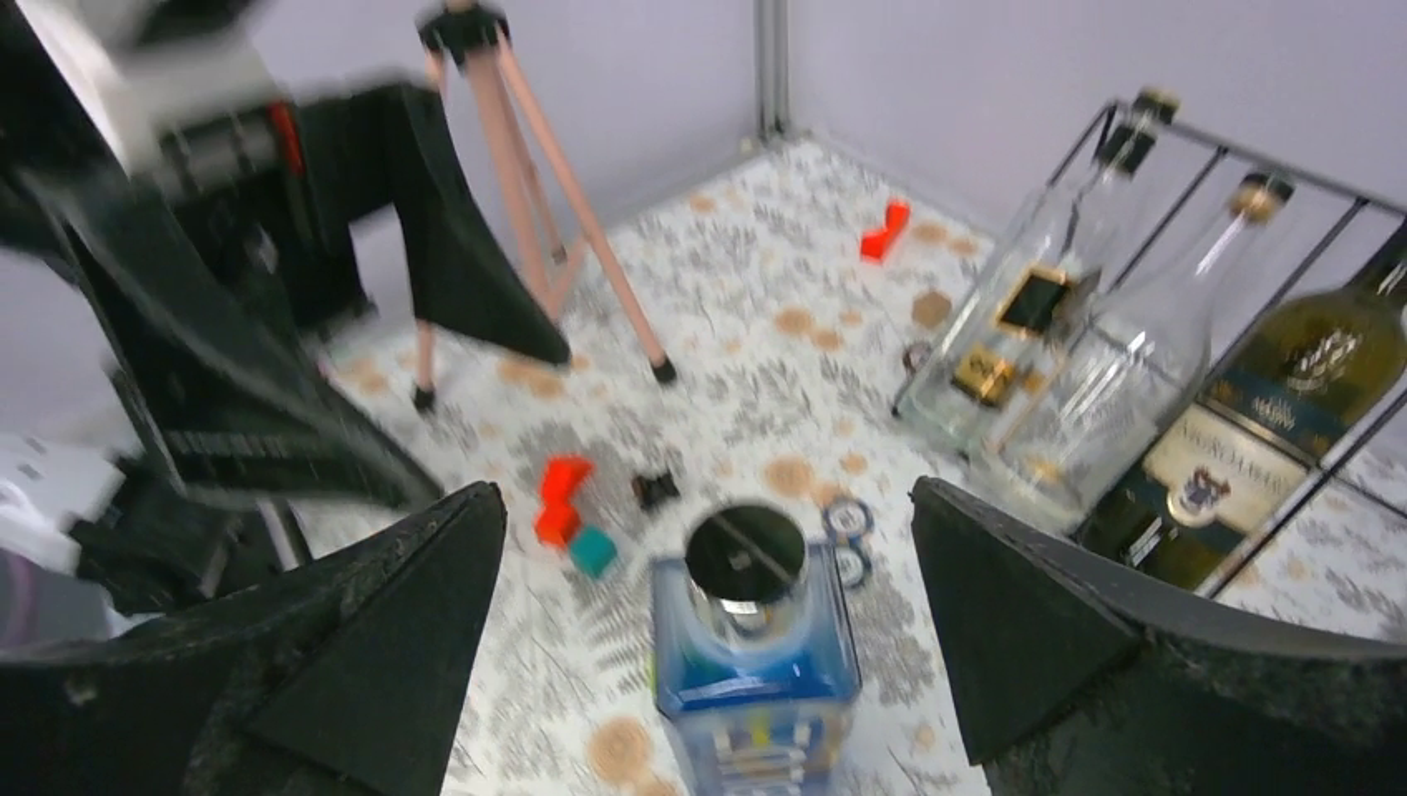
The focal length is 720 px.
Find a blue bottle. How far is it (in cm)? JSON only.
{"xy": [754, 645], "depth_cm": 20.4}
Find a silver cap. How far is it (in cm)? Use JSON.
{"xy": [745, 551], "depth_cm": 19.5}
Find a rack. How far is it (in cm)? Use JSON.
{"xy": [1208, 141], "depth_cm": 49.1}
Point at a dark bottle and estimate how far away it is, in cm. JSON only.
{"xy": [1316, 364], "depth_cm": 40.7}
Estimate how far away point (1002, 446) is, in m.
0.494
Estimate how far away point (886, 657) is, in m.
0.479
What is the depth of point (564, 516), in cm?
54.1
